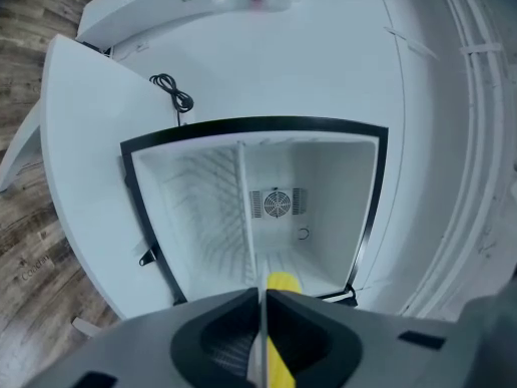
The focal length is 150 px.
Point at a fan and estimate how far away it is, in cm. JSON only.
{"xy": [278, 204], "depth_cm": 43.9}
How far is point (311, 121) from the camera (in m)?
0.191
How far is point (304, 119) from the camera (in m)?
0.190
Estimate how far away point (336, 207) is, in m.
0.351
